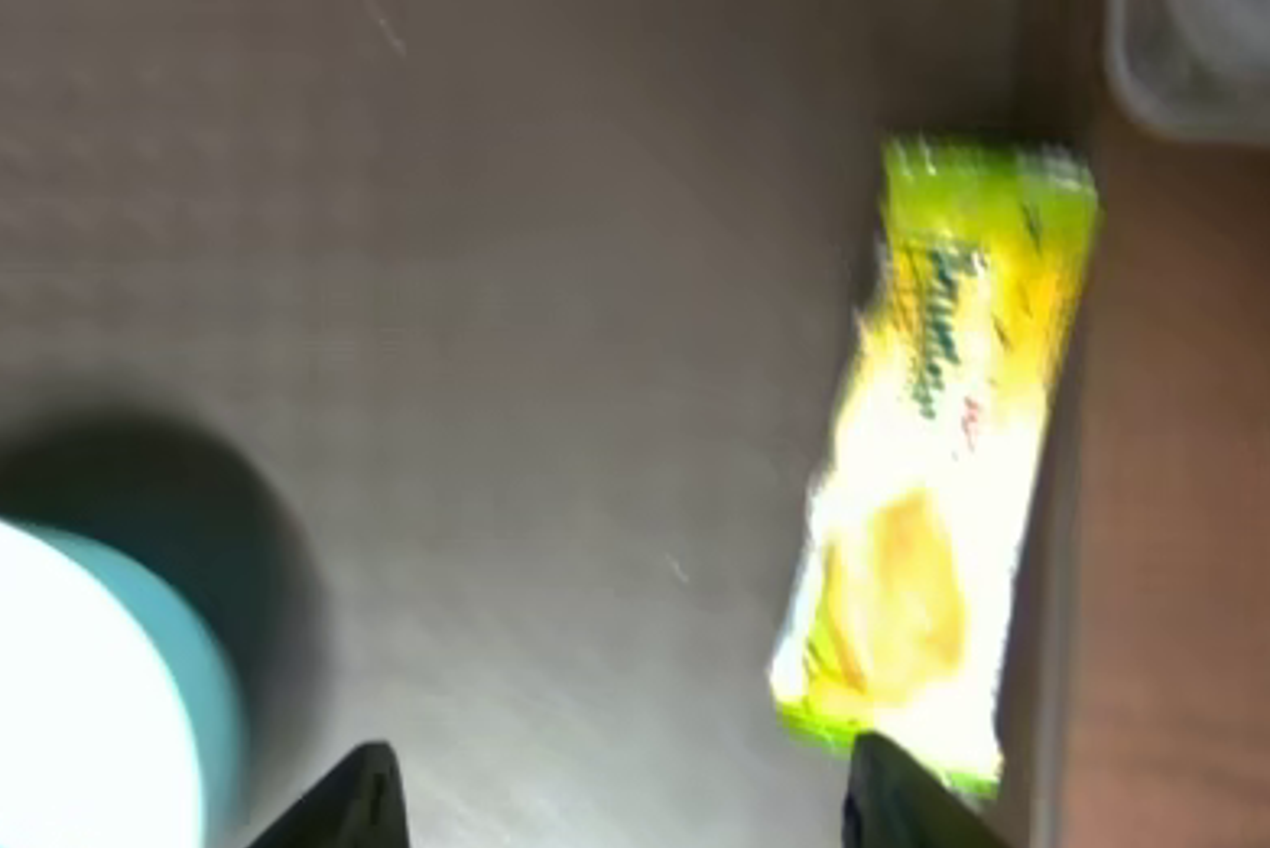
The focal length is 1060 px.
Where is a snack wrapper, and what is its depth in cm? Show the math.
Position in the image: (920, 498)
Endpoints: (834, 442), (1035, 477)
Span in pixels = √((1035 − 834)² + (477 − 442)²) = 204 px
Actual span ≈ 4.3 cm
Depth = focal length × actual span / span in pixels = 1060 × 4.3 / 204 = 22.3 cm
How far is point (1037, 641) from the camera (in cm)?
24.0
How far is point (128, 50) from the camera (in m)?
0.264
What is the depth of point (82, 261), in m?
0.266
